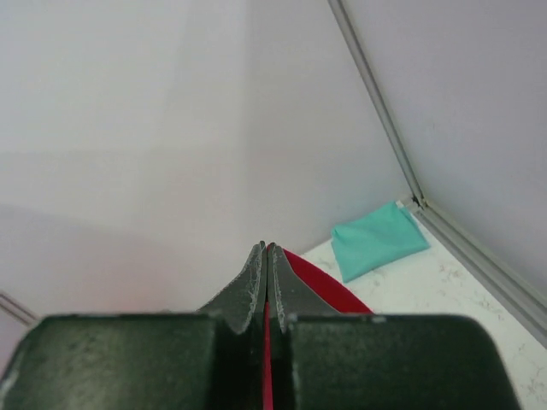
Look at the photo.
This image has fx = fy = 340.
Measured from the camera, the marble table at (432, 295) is sixty-nine centimetres away.
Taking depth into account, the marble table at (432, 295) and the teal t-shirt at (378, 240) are nineteen centimetres apart.
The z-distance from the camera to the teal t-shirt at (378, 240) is eighty-five centimetres.
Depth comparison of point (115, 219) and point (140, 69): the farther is point (115, 219).
